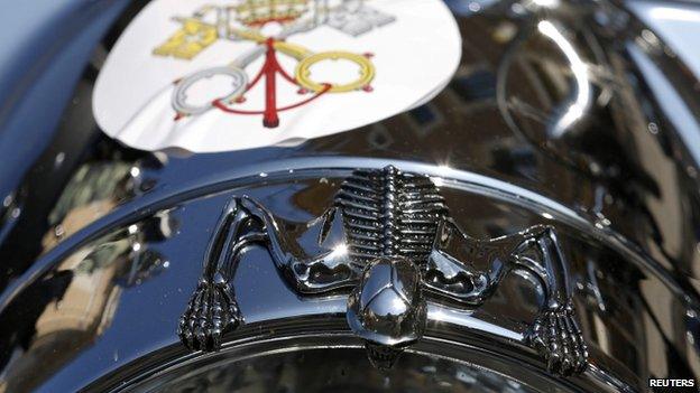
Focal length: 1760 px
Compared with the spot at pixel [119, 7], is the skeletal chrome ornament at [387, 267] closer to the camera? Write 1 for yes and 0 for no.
1
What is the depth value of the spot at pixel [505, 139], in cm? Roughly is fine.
50 centimetres
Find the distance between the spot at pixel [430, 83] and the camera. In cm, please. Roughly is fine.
52 centimetres
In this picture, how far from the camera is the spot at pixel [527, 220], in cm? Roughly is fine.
48 centimetres
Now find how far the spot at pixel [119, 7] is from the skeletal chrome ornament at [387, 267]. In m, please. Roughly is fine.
0.20 metres
